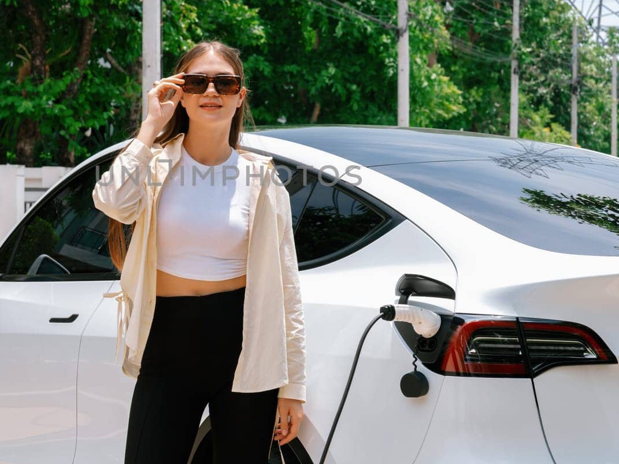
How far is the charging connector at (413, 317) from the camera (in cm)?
242.8
